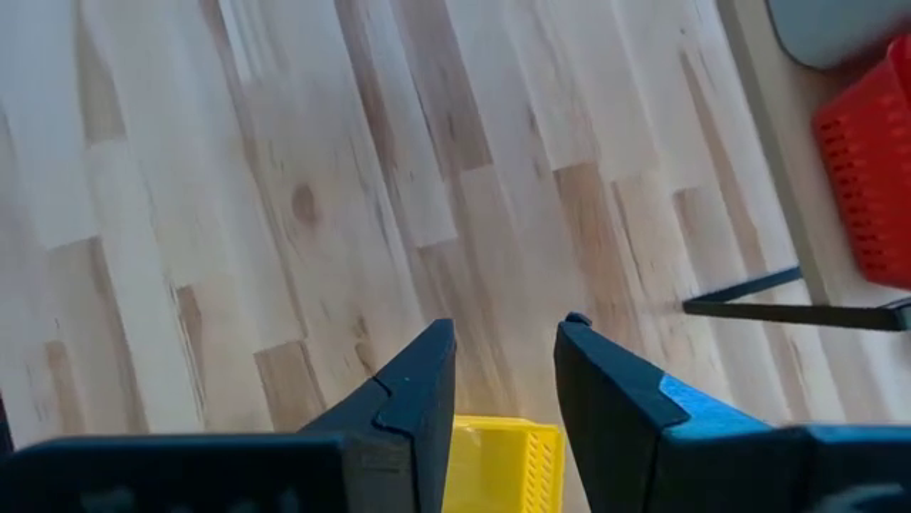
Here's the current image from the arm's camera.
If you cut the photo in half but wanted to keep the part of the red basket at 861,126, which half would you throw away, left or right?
Left.
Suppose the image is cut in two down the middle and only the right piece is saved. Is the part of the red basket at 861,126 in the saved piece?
Yes.
